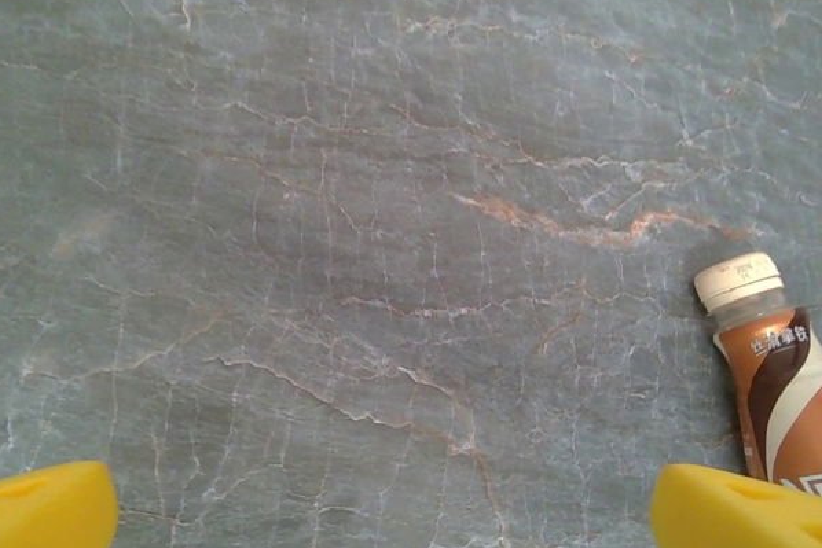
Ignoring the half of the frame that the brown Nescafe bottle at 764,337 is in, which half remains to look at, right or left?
Left
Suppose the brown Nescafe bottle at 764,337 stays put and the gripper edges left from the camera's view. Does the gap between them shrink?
No
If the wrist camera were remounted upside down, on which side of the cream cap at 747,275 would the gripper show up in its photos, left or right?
Right
